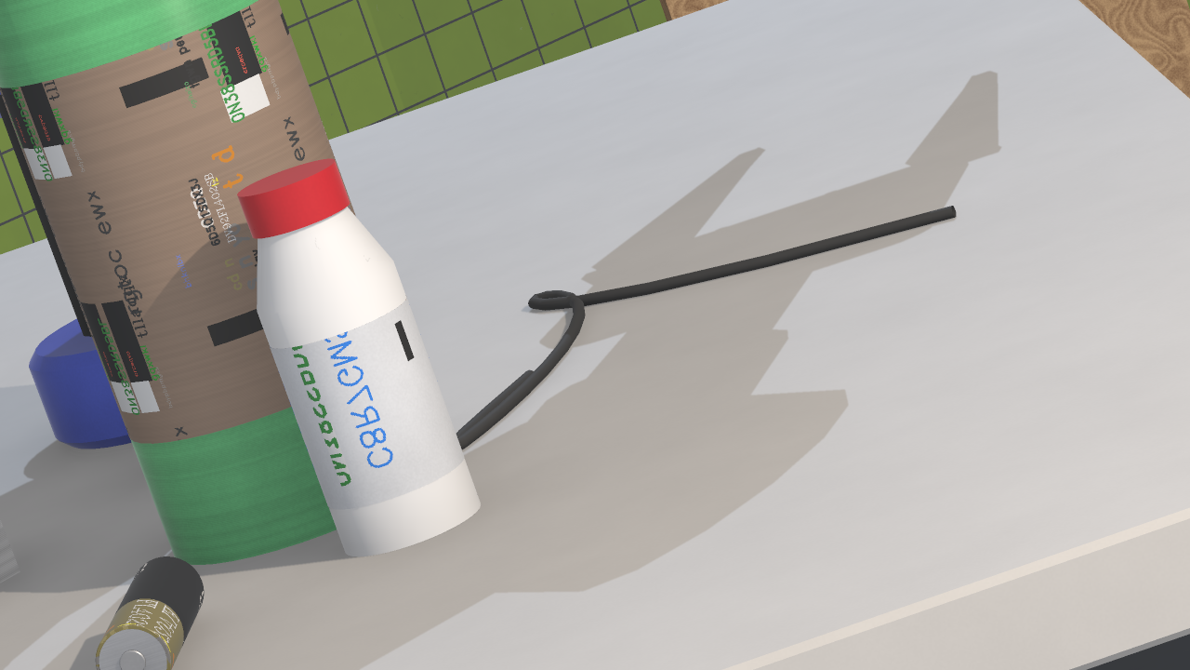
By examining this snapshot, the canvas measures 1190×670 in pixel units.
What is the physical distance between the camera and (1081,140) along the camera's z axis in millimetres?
1649

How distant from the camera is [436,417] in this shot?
1422mm

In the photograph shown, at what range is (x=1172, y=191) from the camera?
5.012 feet

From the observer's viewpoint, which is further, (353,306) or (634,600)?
(353,306)

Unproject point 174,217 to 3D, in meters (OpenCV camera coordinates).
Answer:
(-0.124, -0.035, 1.448)

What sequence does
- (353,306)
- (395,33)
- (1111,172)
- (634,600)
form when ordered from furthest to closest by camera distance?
(395,33), (1111,172), (353,306), (634,600)

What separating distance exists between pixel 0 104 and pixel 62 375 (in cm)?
9.7

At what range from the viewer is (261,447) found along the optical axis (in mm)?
1463

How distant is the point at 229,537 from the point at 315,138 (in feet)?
0.40

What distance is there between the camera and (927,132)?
175.5 centimetres

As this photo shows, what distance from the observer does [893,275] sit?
1546 mm

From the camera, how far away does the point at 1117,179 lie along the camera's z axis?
157.2 cm

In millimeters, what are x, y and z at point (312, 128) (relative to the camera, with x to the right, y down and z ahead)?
(-85, -62, 1475)

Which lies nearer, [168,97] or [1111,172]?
[168,97]

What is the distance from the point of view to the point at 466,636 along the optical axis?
1.30m

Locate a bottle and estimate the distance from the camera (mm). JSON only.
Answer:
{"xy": [354, 366], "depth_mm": 1407}

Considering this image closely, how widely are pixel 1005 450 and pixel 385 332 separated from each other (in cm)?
20.6

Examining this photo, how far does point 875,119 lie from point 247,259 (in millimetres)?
419
